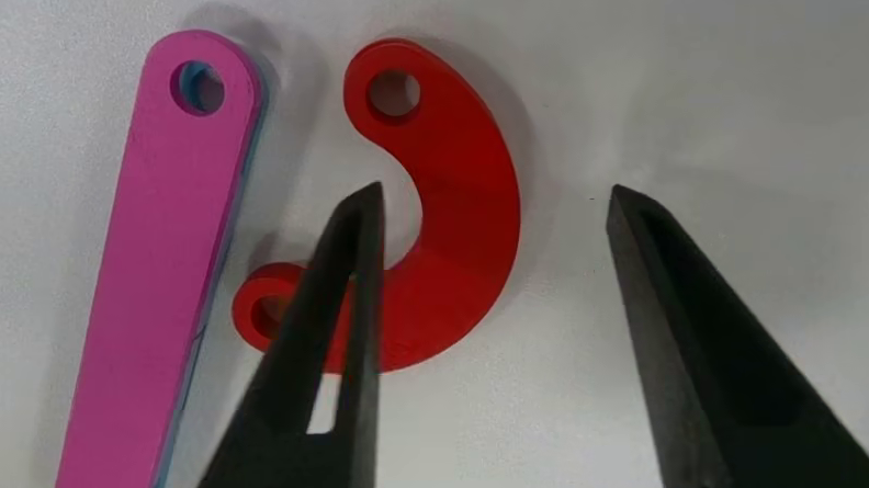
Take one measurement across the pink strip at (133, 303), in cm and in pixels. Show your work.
Actual size ≈ 2.2 cm
Edges: (94, 295), (202, 319)
Apparent size = √((202 - 94)² + (319 - 295)²) = 111 px
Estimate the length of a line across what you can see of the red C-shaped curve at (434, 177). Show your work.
Actual size ≈ 5.7 cm
Edges: (417, 45), (457, 340)
Apparent size = √((457 - 417)² + (340 - 45)²) = 298 px
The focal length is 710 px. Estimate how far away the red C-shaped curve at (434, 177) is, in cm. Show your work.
Depth = focal length · actual size / apparent size = 710 · 5.7 / 298 = 13.6 cm
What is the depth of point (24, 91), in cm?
13.5
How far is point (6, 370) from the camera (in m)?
0.16
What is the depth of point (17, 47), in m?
0.13
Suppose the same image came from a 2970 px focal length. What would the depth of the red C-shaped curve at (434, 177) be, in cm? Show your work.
Depth = focal length · actual size / apparent size = 2970 · 5.7 / 298 = 56.8 cm
